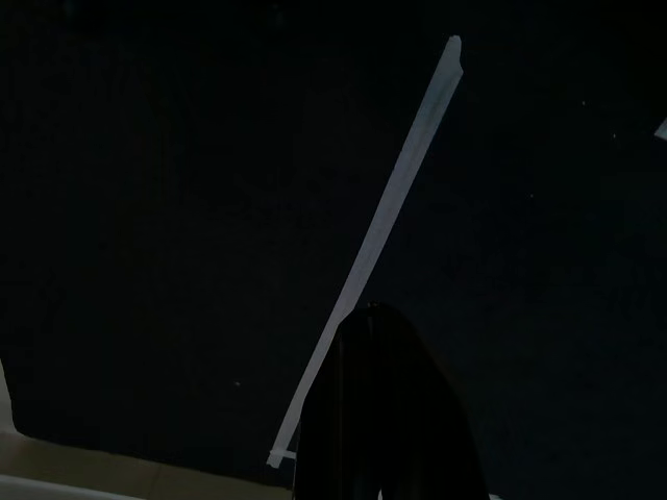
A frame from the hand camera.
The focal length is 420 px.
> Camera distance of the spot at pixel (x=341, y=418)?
6.8cm
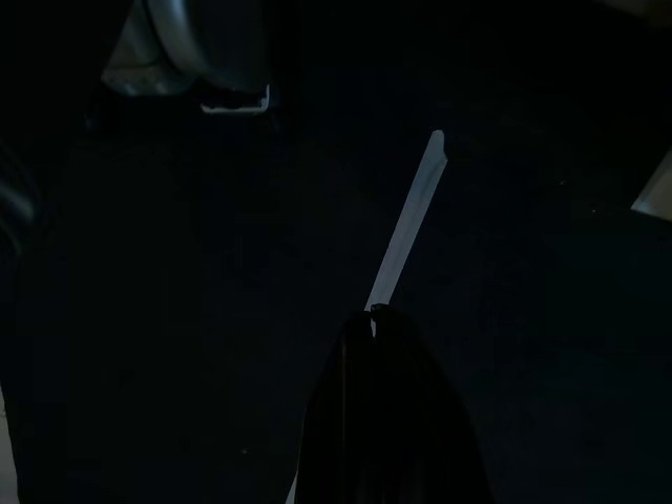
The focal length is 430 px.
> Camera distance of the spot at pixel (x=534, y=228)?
63.7cm
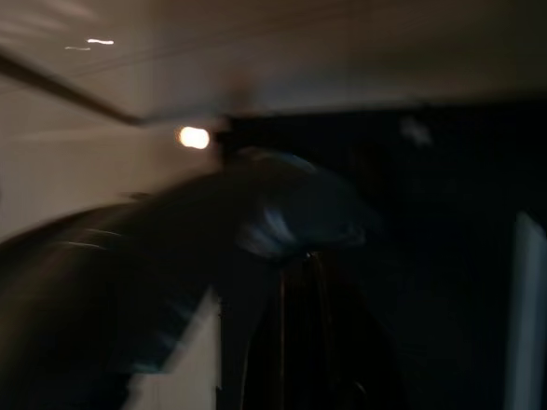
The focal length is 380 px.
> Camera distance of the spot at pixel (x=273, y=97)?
82.5cm
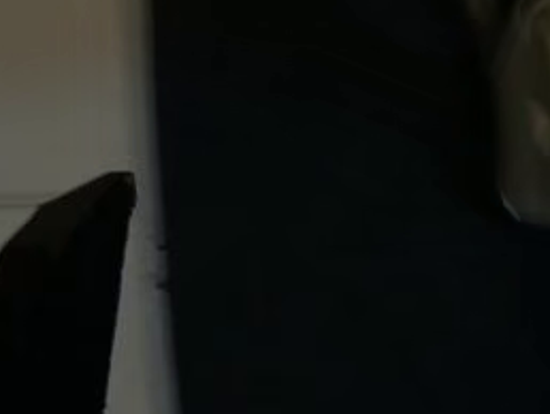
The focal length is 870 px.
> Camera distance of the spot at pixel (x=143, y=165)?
65.2cm
